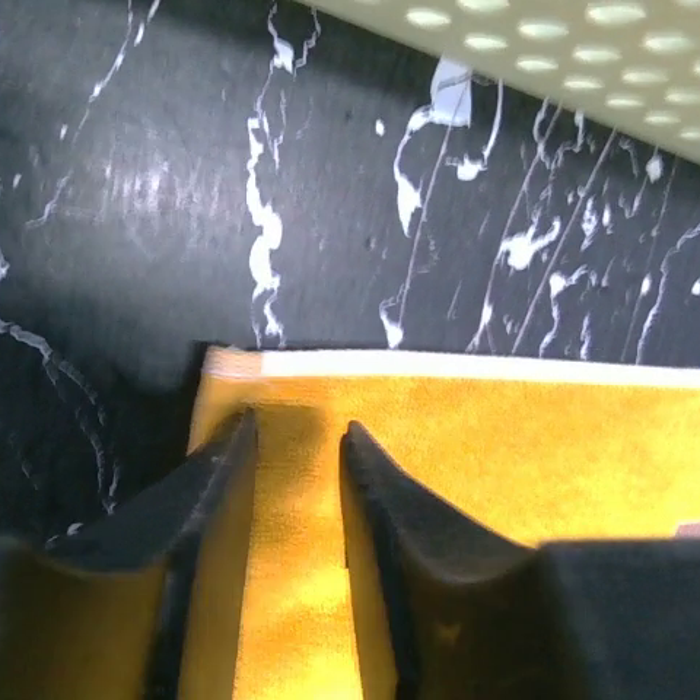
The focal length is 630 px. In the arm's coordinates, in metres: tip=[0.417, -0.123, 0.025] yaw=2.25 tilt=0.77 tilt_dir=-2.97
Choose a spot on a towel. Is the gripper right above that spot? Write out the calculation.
Towel: at (573, 451)
Where the gripper would land: (286, 430)
Gap right in the picture ≈ 0.096 m
Gap up in the picture ≈ -0.021 m
Picture right, in the arm's axes = (cos(yaw), sin(yaw)) = (cos(2.25), sin(2.25)) = (-0.628, 0.778)
Picture up, in the arm's axes = (-sin(yaw), cos(yaw)) = (-0.778, -0.628)
Move = gap right · picture right + gap up · picture up = 0.096 · (-0.628, 0.778) + (-0.021) · (-0.778, -0.628) = (-0.044, 0.088) m
Target = tip + move = (0.417, -0.123) + (-0.044, 0.088) = (0.373, -0.035) m
Length of the move = √((-0.044)² + 0.088²) = 0.098 m
Lined up (within 0.02 m)? 0.098 ≥ 0.02, so no
